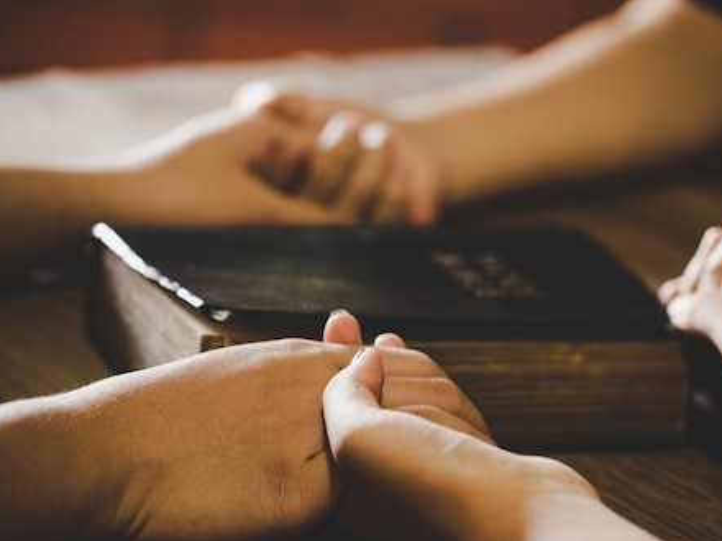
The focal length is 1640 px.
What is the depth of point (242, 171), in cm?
77.0
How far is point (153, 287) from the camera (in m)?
0.603
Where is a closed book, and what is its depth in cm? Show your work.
Position in the image: (425, 292)
Opposite edges: (91, 263), (686, 366)
Size in the image = √((686 - 91)² + (366 - 263)²) = 604 px
Real size ≈ 23.0 cm
Depth = focal length · real size / size in the image = 1640 · 23.0 / 604 = 62.5 cm
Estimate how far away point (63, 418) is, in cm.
52.2
